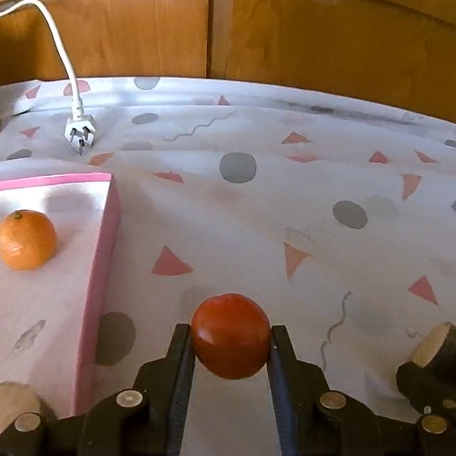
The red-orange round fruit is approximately 2.7 centimetres in width.
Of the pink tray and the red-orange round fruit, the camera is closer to the red-orange round fruit.
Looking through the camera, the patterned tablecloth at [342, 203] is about 27.0 centimetres away.
